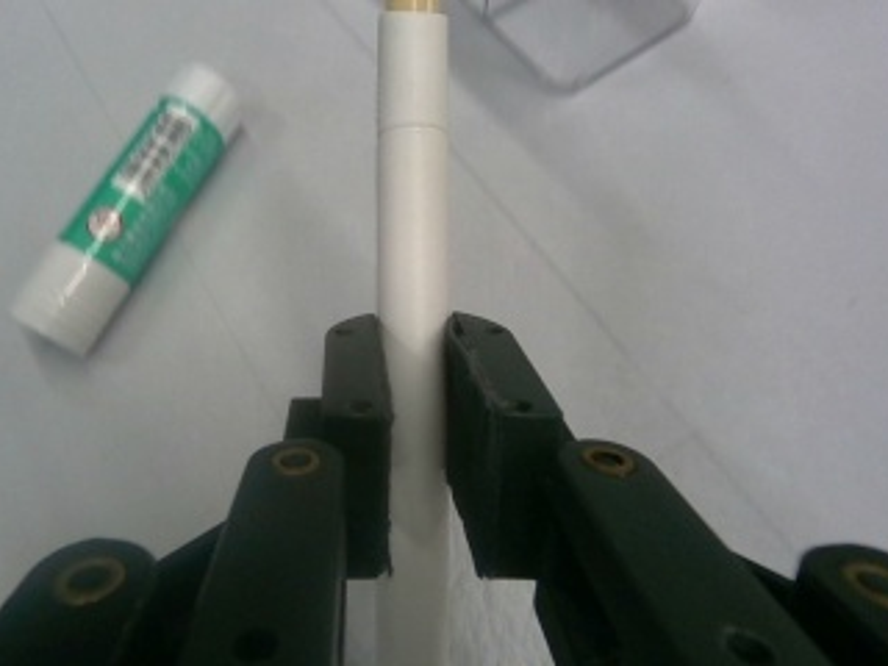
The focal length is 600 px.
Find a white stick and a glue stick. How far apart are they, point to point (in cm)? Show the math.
White stick: pixel (412, 51), depth ≈ 9.4 cm
Glue stick: pixel (90, 270), depth ≈ 17.1 cm
Gap across the image ≈ 8.9 cm
Depth gap = 17.1 - 9.4 = 7.7 cm
Total distance = sqrt(gap across the image^2 + depth gap^2) = sqrt(8.9^2 + 7.7^2) = 11.8 cm
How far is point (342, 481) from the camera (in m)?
0.068
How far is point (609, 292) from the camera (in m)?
0.174
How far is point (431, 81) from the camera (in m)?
0.094
